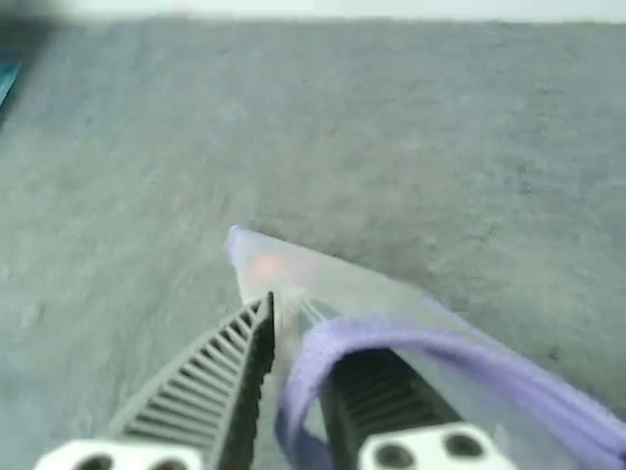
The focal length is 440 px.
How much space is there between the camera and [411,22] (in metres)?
0.454

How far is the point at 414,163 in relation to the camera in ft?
1.216

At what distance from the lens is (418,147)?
1.243 ft

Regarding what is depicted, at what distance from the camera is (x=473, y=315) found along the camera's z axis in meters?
0.310

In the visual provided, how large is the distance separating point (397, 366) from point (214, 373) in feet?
0.136

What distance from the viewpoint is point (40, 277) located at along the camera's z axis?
1.004 feet

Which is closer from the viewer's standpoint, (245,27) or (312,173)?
(312,173)

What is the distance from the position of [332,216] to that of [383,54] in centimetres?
19.2

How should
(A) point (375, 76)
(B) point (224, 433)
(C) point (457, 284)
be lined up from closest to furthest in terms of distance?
(B) point (224, 433) → (C) point (457, 284) → (A) point (375, 76)

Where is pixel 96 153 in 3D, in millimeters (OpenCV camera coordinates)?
(-172, -66, 356)

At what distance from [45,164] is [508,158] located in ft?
1.240

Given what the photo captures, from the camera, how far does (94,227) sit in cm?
32.5

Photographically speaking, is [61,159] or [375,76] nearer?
[61,159]

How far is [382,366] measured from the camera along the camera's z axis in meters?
0.104

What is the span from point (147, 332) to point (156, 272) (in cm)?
4.2

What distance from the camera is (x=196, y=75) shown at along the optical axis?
1.317 ft

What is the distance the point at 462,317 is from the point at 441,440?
248mm

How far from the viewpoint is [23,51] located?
40.1 centimetres

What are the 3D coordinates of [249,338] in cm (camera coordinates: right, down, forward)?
(-1.5, 2.5, 10.6)

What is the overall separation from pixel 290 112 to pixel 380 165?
0.308 ft

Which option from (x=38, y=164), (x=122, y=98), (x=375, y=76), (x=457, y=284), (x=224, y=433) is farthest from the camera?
(x=375, y=76)

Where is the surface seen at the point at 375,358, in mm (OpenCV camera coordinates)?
(15, 30, 107)
